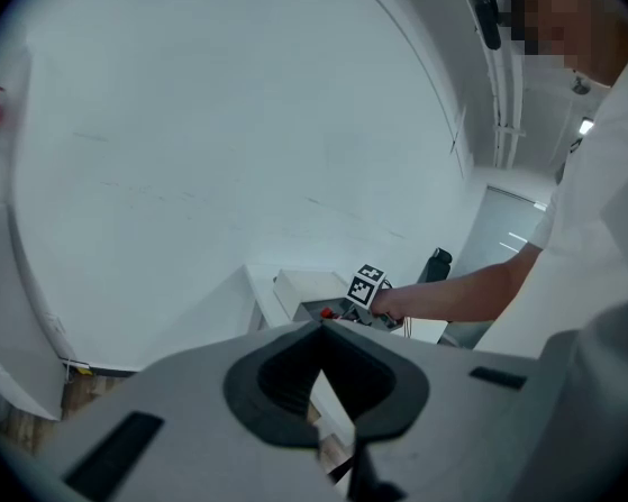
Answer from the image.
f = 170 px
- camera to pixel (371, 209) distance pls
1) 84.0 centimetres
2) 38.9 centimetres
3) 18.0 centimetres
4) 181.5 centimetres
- 1) 84.0 centimetres
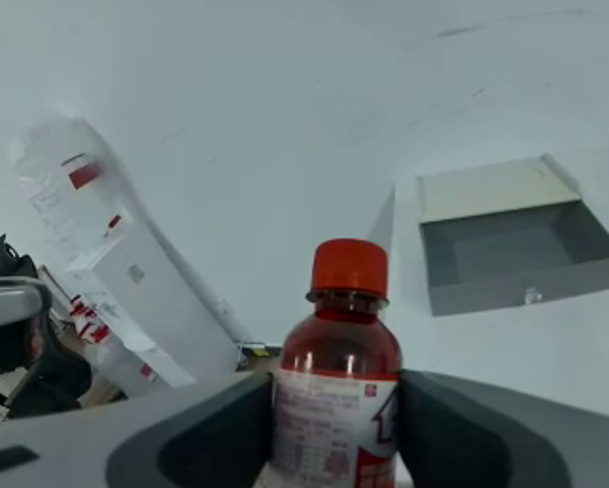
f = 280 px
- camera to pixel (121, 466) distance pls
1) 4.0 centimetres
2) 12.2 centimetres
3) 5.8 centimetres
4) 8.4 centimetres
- 1) 4.0 centimetres
